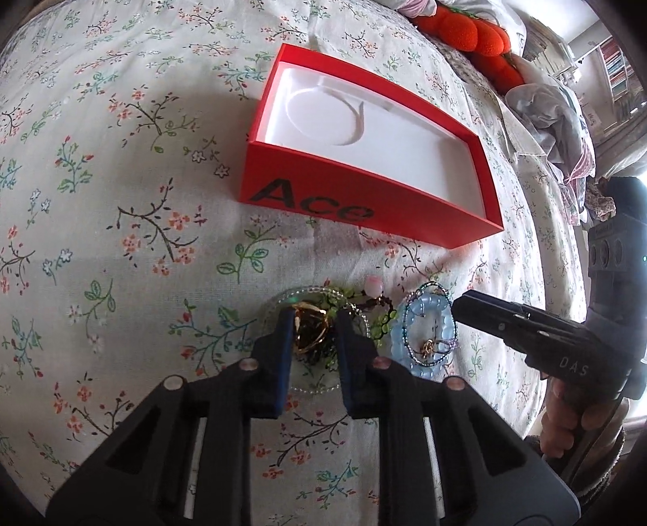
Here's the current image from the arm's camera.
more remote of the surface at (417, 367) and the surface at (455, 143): the surface at (455, 143)
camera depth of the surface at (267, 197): 13.3 cm
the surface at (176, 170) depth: 12.6 cm
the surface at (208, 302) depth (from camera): 11.7 cm
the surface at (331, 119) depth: 13.8 cm
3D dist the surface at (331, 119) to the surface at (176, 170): 9.9 cm
